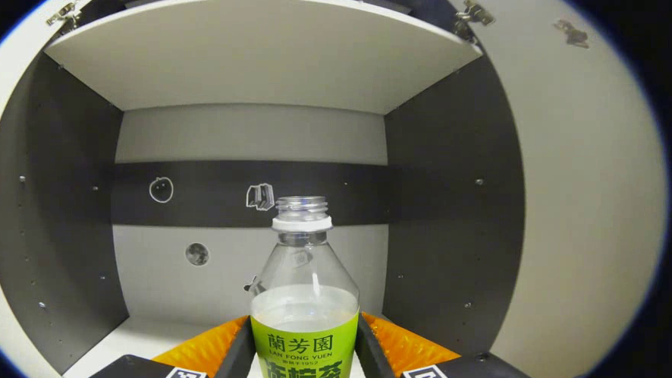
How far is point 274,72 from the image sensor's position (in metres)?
0.285

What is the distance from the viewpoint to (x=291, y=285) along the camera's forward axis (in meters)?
0.107

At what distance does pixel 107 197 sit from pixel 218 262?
23.6 centimetres

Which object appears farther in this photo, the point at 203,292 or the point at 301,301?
the point at 203,292

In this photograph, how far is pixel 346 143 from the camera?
16.80 inches

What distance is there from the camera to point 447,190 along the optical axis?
297mm

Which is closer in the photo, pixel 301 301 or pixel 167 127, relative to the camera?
pixel 301 301

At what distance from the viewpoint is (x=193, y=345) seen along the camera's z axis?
8.0cm

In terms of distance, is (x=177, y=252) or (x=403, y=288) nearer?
(x=177, y=252)

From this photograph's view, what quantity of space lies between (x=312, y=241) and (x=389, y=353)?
0.076 metres

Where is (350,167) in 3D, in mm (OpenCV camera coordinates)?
(26, -43, 421)

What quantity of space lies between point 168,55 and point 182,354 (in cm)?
32.1

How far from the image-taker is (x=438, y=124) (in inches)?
12.31

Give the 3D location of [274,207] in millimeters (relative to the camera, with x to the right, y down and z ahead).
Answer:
(-97, 33, 373)

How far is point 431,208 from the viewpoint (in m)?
0.327

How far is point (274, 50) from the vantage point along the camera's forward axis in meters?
0.233

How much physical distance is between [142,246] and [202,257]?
11.2 centimetres
